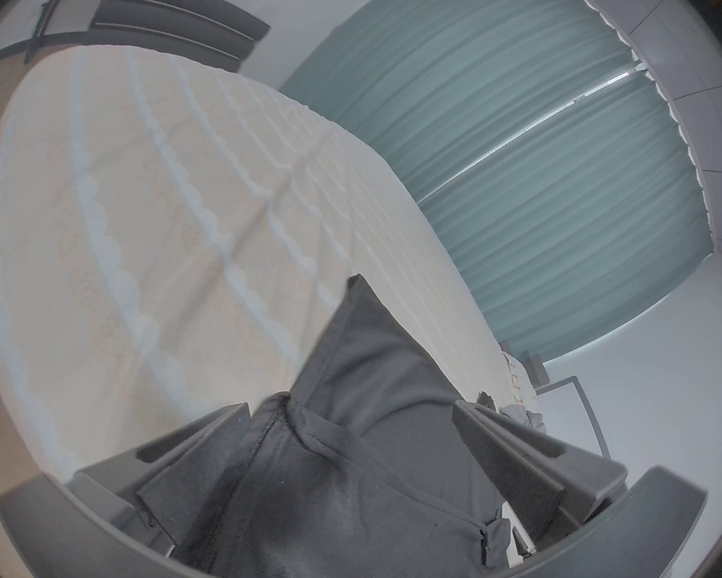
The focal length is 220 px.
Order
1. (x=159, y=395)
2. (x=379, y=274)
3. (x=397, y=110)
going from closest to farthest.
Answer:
(x=159, y=395) → (x=379, y=274) → (x=397, y=110)

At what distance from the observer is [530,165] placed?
1.150 meters

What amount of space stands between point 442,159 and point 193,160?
1603 millimetres

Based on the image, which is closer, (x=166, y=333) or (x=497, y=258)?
(x=166, y=333)

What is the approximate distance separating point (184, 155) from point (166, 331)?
16.8cm

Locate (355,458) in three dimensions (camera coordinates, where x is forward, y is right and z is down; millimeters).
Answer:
(140, -3, 127)

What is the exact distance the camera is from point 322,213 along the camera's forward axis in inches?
11.47

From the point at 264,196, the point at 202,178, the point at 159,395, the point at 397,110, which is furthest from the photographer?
the point at 397,110

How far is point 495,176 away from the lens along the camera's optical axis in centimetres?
127.3

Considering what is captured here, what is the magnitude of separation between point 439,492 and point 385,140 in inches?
72.13

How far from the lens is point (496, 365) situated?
2.957ft

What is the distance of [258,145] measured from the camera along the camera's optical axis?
25.4cm

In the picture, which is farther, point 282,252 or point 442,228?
point 442,228

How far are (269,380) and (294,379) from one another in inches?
0.78

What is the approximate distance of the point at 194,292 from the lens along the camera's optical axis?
11.8cm

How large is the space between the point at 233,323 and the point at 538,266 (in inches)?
72.53

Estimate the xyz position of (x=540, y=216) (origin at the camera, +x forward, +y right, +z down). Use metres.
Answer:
(1.238, 1.223, -0.500)

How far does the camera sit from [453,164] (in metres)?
1.350

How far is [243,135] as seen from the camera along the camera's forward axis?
23.9 centimetres

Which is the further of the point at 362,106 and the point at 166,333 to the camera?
the point at 362,106

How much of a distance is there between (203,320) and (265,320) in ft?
0.152

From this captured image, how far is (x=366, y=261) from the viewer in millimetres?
325

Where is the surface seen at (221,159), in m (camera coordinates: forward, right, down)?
(0.189, -0.144, -0.138)
